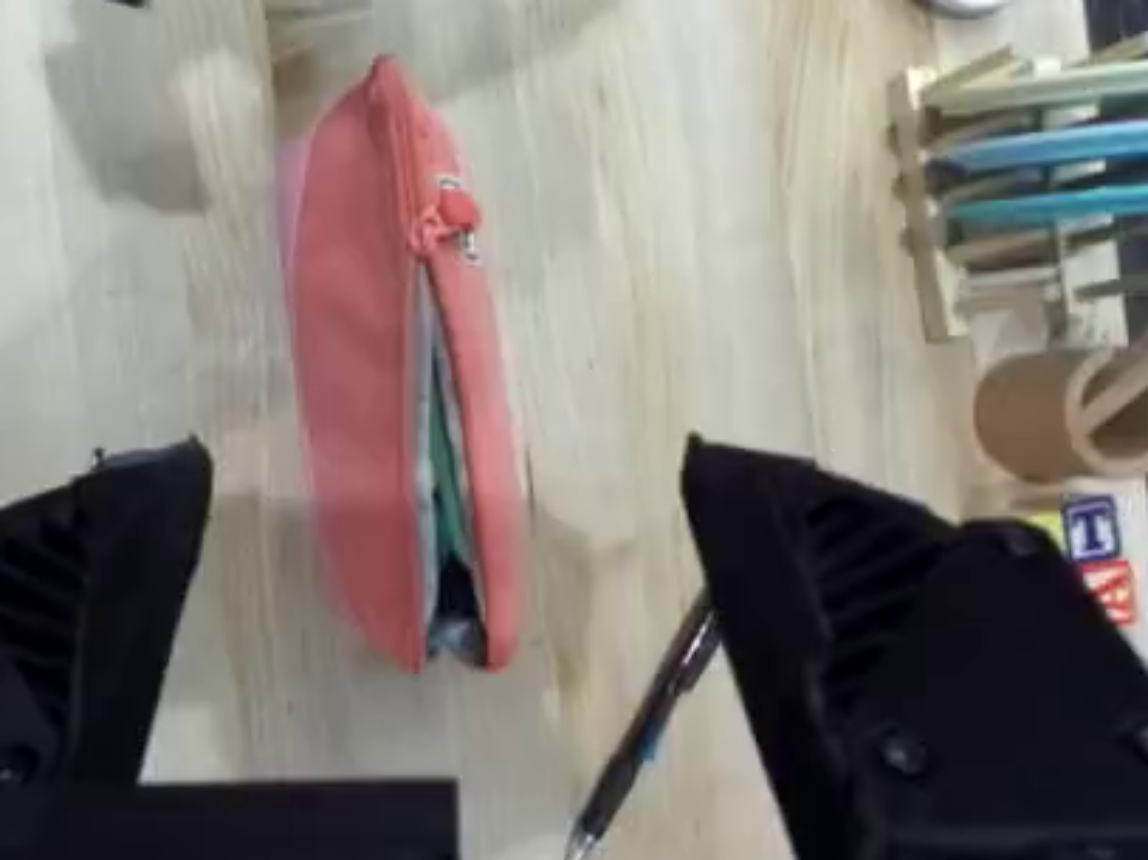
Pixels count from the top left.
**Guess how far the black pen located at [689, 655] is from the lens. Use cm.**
45.6 centimetres

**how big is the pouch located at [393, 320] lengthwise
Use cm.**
22.2 centimetres

